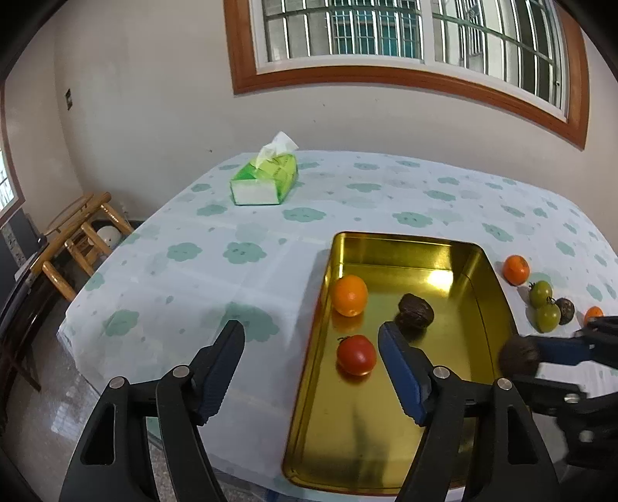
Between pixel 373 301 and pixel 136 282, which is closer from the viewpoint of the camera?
pixel 373 301

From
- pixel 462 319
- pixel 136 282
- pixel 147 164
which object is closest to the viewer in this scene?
pixel 462 319

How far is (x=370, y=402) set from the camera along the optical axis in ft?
0.528

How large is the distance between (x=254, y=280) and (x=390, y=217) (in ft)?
0.752

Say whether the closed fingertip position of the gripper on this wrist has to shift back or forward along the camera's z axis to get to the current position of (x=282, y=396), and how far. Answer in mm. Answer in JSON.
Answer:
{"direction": "forward", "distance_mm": 42}

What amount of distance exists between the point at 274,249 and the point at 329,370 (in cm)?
17.9

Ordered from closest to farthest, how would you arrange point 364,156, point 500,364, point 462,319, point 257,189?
1. point 500,364
2. point 462,319
3. point 257,189
4. point 364,156

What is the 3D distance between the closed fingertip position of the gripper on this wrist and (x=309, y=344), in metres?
0.033

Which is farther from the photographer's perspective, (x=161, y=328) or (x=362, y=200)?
(x=362, y=200)

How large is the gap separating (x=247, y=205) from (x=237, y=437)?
0.369 m

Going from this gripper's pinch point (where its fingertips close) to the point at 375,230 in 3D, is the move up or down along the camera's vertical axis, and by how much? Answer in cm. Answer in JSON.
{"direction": "up", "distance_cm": 8.0}

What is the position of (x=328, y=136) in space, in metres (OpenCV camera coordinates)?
(0.068, -0.464, 0.792)

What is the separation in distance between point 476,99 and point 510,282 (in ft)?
2.348

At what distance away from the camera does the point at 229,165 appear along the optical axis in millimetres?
623

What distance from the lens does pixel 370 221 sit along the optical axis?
35.1 cm

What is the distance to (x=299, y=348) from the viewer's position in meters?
0.207

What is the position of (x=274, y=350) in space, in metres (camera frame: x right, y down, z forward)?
(-0.033, 0.082, 0.207)

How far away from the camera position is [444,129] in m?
0.636

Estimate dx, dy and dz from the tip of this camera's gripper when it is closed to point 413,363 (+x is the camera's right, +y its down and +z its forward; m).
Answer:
(0.041, 0.005, -0.050)

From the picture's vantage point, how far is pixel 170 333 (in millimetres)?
222

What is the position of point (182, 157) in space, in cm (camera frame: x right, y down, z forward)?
(-66.0, -54.0, 101.7)

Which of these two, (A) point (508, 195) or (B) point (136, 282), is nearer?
(B) point (136, 282)

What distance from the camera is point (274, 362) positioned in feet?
0.648

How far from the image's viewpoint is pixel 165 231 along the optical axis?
1.257ft

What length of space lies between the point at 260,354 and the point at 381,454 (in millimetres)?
137

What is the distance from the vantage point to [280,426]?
15.3 cm

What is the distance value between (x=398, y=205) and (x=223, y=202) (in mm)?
327
